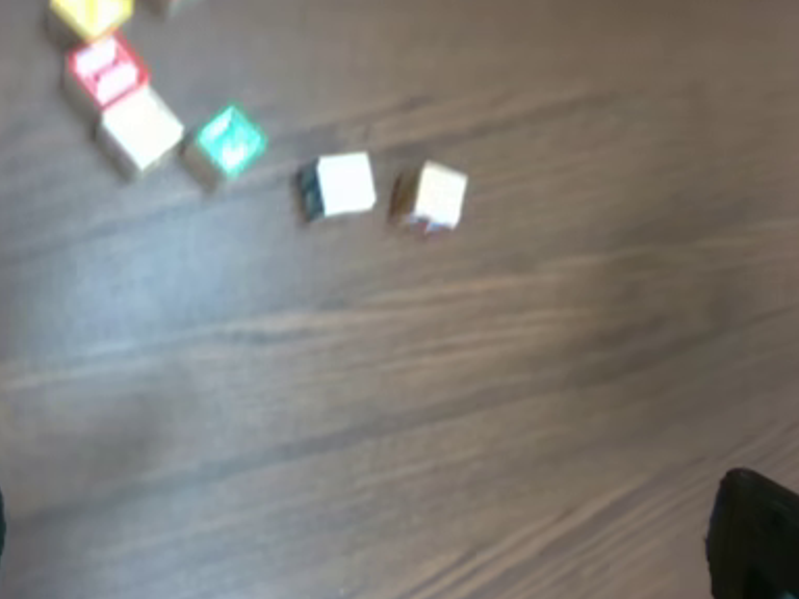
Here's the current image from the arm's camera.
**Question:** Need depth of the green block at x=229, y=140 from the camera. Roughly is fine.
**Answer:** 35 centimetres

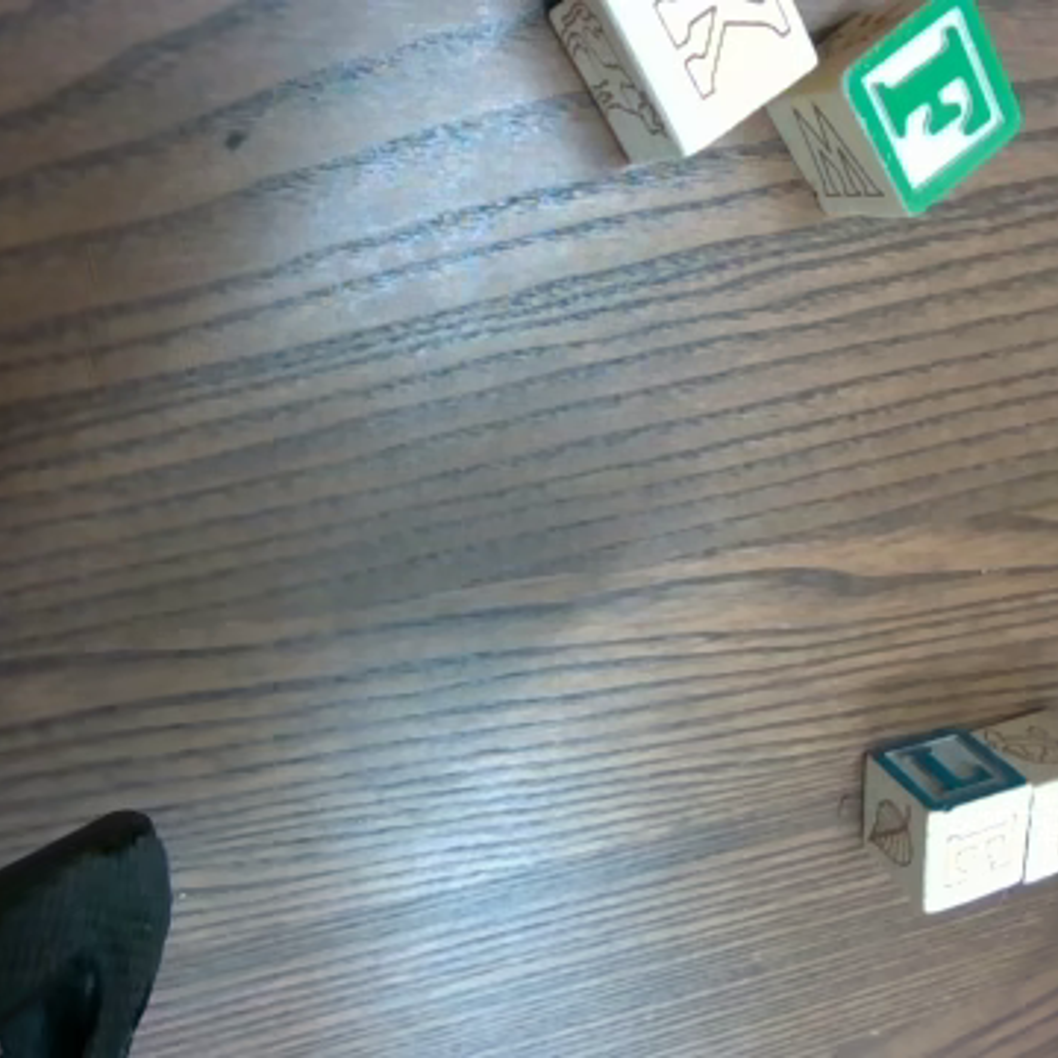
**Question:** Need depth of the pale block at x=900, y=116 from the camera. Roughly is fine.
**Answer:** 17 centimetres

